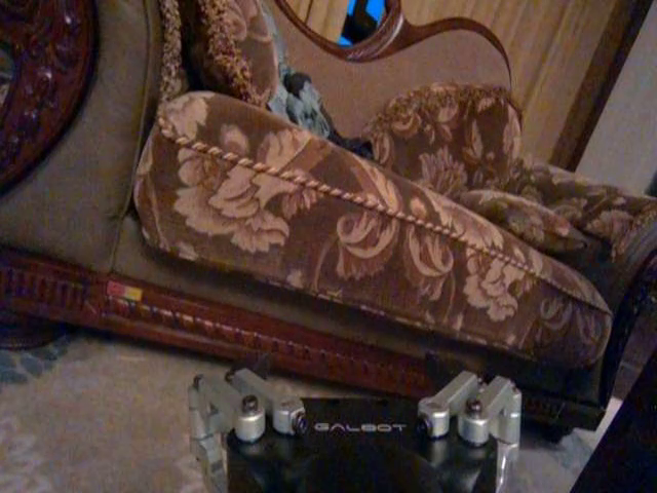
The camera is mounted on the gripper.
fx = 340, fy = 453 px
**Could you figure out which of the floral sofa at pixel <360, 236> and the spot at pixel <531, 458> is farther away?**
The spot at pixel <531, 458>.

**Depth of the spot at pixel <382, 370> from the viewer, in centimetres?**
86.3 centimetres.

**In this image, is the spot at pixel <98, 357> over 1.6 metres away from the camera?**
Nope.

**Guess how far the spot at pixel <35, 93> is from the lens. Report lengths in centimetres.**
49.5 centimetres.

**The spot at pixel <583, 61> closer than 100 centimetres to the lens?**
Nope.

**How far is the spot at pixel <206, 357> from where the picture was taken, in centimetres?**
81.1 centimetres.

